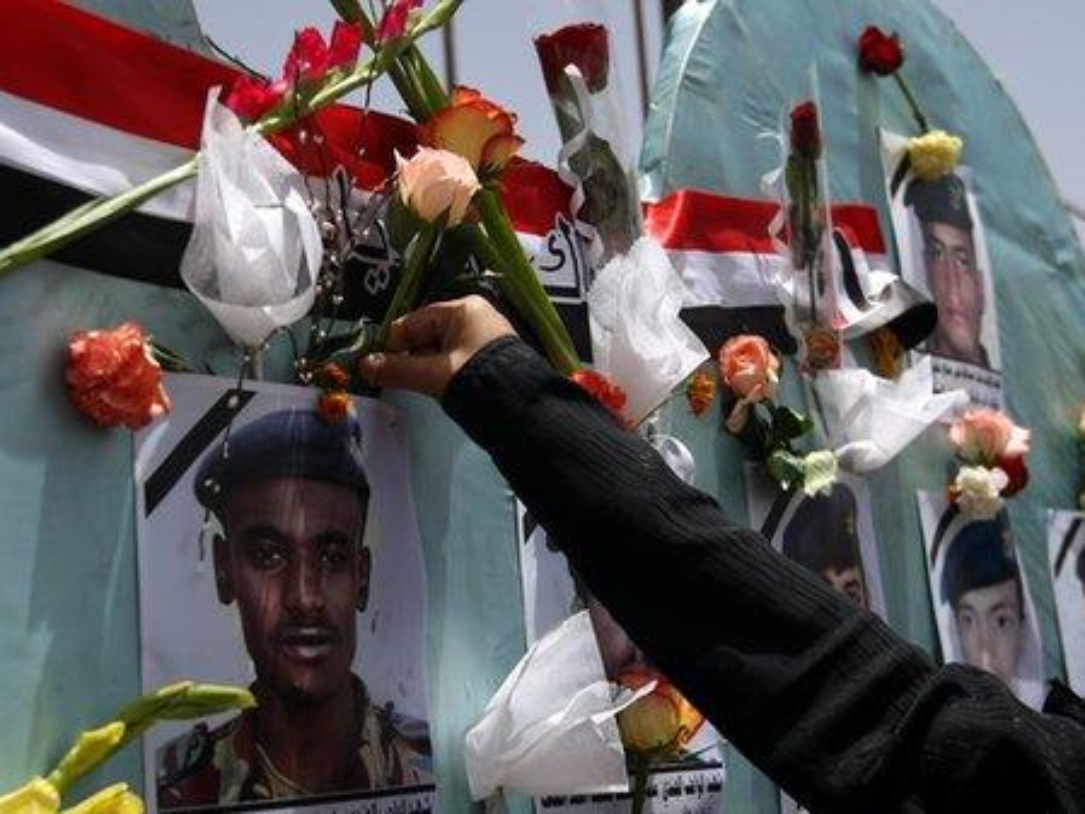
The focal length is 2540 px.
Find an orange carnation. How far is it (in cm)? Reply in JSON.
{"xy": [114, 378], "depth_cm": 115.1}
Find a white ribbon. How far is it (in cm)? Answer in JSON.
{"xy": [250, 233], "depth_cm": 118.4}
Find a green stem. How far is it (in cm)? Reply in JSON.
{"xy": [51, 237], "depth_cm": 115.1}
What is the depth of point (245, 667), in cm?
121.3
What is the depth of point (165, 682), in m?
1.18
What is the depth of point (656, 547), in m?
1.05
